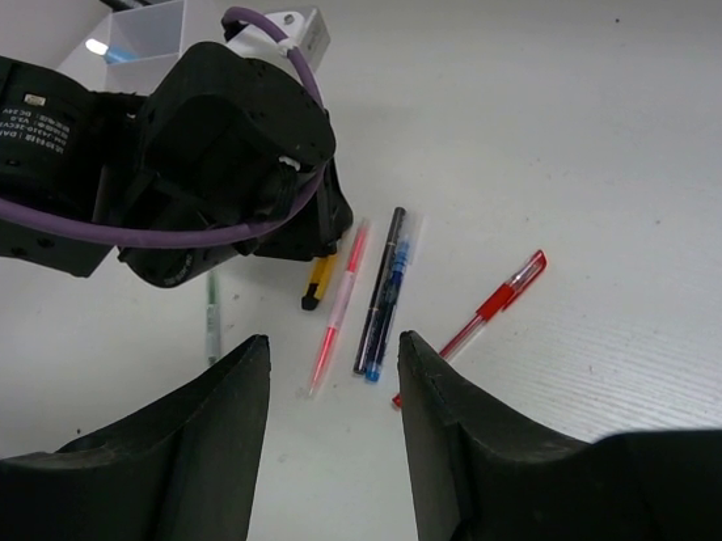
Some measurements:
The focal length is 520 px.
Work out how far the surface at x=437, y=167 is from the camera's viewpoint. Report lengths in mm.
Maybe 444 mm.
Estimate depth: the surface at x=392, y=37. Report lengths in mm.
553 mm, roughly.
Would you say the surface at x=621, y=401 sits under 100 mm away from the camera? Answer yes or no.
no
Let me check the distance from the surface at x=392, y=37 to the surface at x=621, y=401. Report lengths in mm.
426 mm or so.
